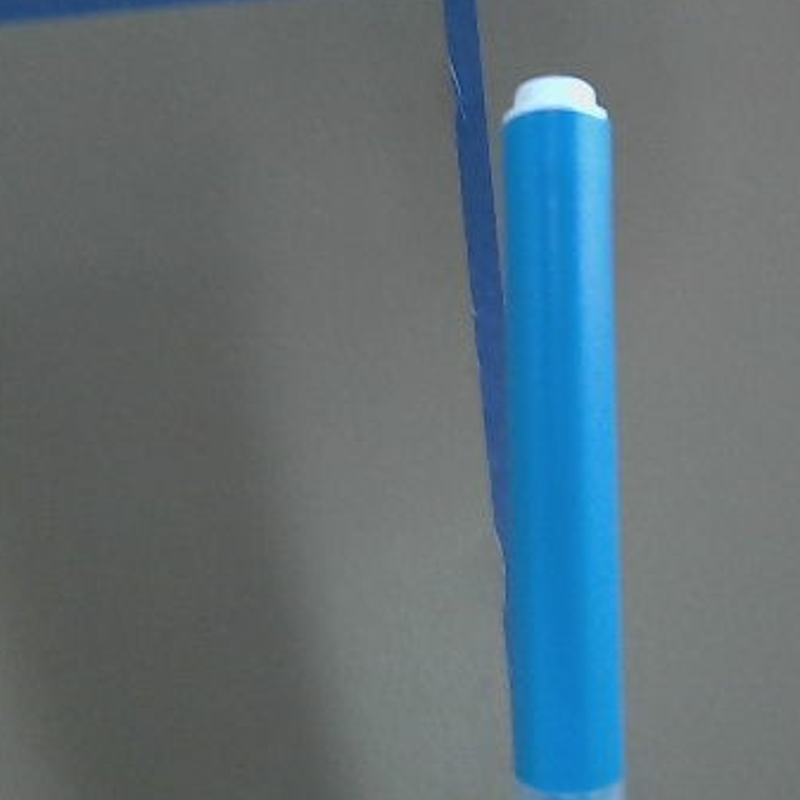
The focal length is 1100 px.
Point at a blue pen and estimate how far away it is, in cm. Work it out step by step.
Location: (563, 437)
Edge pixels: (513, 507), (617, 504)
Apparent size = √((617 - 513)² + (507 - 504)²) = 104 px
Actual size ≈ 1.3 cm
Distance from the camera = focal length · actual size / apparent size = 1100 · 1.3 / 104 = 13.8 cm
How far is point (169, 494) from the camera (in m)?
0.344
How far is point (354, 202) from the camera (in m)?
0.340
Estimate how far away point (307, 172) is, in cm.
33.9
